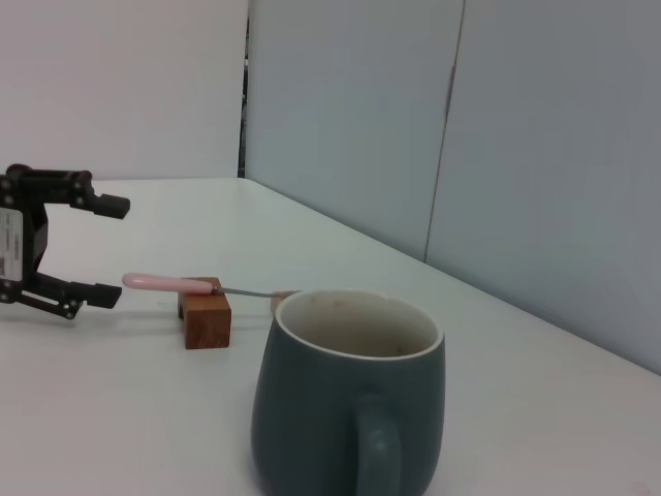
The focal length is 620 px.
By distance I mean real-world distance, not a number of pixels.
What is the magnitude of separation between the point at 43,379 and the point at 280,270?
259 millimetres

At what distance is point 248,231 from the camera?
698mm

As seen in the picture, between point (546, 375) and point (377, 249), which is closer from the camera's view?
point (546, 375)

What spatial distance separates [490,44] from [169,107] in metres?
0.471

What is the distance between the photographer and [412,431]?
26.1 centimetres

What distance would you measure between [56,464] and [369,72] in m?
0.533

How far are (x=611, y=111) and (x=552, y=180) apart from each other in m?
0.074

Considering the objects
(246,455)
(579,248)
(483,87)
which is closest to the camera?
(246,455)

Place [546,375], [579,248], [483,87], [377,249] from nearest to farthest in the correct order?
[546,375] → [579,248] → [483,87] → [377,249]

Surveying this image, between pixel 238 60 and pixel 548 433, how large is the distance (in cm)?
69.5

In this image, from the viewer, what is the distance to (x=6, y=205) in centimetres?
39.1

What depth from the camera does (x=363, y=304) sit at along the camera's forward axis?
324 millimetres

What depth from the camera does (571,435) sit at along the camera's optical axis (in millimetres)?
380

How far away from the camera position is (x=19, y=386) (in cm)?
36.0

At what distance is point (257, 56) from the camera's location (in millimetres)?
891

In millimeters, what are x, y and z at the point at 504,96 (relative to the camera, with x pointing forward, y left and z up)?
(564, -150, 137)

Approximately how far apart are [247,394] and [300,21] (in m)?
0.566

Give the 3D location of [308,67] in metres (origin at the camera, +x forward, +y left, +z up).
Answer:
(0.799, 0.037, 0.231)

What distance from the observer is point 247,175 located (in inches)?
37.72

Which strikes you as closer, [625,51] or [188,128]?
[625,51]

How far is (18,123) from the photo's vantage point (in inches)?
30.20

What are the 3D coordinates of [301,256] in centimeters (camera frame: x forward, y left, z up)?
(63.8, 3.7, -0.8)

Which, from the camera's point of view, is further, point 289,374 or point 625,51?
point 625,51
